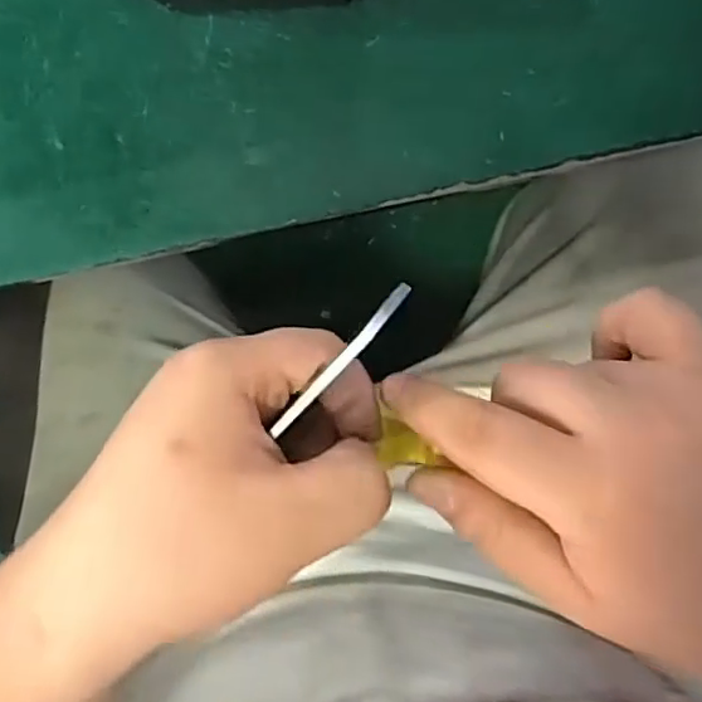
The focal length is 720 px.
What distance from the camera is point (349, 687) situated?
0.302 metres

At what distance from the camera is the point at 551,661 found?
0.316m

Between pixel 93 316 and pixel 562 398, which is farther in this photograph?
pixel 93 316

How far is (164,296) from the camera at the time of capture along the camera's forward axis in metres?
0.539

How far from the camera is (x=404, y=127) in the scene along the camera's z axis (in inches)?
13.16

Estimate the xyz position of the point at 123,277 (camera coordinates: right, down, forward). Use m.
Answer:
(-0.170, -0.056, 0.523)

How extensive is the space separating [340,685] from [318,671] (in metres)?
0.011

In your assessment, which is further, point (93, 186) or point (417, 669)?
point (93, 186)

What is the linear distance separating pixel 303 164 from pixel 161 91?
83 mm

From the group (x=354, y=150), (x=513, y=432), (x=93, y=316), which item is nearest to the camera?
(x=513, y=432)

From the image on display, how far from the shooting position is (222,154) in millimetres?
339

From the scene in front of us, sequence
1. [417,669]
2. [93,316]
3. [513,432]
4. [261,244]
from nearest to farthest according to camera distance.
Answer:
[513,432] → [417,669] → [93,316] → [261,244]

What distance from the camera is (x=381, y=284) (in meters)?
1.065

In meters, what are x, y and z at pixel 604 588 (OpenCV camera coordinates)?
(0.072, 0.067, 0.223)

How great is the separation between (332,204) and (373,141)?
1.39 inches

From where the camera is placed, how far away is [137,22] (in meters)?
0.340

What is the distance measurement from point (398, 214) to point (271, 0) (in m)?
0.705

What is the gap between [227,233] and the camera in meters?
0.344

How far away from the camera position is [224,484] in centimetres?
20.5

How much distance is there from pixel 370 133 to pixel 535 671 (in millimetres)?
239

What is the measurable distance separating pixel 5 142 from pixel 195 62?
0.346 feet

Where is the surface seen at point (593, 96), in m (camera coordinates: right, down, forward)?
(0.112, -0.119, 0.332)
